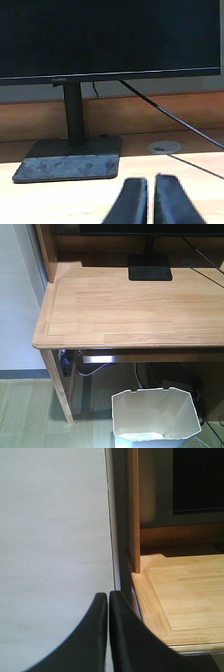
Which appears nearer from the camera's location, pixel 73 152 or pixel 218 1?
pixel 218 1

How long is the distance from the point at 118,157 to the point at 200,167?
0.480 ft

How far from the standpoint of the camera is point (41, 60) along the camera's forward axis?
70.9 centimetres

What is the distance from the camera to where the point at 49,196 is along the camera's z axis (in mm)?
674

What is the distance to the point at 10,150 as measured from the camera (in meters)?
0.862

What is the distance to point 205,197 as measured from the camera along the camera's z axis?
638mm

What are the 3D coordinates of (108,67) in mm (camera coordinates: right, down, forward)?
(-6, -72, 705)

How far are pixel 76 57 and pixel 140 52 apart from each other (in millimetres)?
103

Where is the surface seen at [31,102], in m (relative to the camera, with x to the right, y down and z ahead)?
(-0.160, -0.019, 0.884)

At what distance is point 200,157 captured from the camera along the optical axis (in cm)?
77.0

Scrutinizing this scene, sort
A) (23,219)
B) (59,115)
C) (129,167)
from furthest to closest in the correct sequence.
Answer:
(59,115), (129,167), (23,219)

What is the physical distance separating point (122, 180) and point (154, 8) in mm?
281

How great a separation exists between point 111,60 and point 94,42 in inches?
1.59

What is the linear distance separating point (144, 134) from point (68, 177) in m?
0.232

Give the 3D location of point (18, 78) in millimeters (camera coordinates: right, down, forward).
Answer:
(-149, -55, 718)

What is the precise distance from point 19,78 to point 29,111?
179 mm

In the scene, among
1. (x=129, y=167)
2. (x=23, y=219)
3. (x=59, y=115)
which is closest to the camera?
(x=23, y=219)

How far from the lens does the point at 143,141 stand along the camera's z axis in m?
0.858

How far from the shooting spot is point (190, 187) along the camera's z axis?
2.189ft

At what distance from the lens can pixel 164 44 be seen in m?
0.691

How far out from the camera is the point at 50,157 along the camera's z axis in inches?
31.29

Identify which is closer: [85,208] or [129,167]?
[85,208]

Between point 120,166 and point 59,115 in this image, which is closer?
point 120,166
